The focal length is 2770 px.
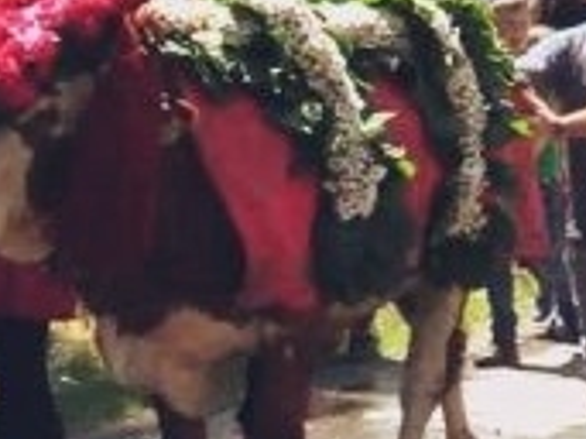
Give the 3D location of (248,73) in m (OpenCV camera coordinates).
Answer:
(-0.13, -0.41, 7.85)

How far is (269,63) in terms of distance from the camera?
7.92m

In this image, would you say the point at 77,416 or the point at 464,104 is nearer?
the point at 464,104

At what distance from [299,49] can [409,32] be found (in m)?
0.87

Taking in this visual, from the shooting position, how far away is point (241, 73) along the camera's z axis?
784cm

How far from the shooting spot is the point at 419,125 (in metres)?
8.65

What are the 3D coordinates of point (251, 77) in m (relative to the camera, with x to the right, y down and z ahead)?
(-0.12, -0.40, 7.86)

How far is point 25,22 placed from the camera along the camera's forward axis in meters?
7.37

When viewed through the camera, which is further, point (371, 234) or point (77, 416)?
point (77, 416)

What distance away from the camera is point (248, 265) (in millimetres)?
7898

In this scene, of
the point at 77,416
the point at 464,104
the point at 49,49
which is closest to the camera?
the point at 49,49

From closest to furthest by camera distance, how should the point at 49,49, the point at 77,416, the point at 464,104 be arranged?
1. the point at 49,49
2. the point at 464,104
3. the point at 77,416

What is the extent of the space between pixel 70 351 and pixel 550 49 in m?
3.33

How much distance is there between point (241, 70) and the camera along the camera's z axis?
784cm

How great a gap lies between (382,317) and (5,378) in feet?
16.1

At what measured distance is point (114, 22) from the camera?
7.48 meters

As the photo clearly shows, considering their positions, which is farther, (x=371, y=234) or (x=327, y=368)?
(x=327, y=368)

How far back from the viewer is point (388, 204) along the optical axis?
8208 millimetres

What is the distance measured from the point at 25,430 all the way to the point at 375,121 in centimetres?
149

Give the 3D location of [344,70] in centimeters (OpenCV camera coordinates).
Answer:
(15, -44, 810)

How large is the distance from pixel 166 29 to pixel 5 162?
0.70 meters

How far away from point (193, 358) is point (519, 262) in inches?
188

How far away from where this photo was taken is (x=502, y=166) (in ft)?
30.2
